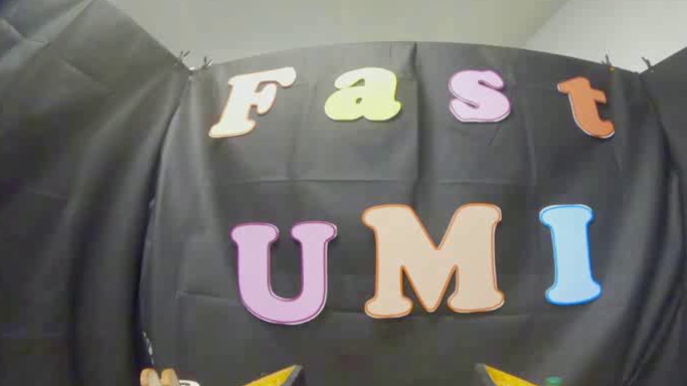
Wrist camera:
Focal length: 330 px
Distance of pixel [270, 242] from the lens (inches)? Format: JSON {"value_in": 33.6}
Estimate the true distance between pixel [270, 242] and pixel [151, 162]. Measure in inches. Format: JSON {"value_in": 23.0}
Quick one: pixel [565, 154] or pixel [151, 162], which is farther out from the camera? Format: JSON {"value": "pixel [151, 162]"}
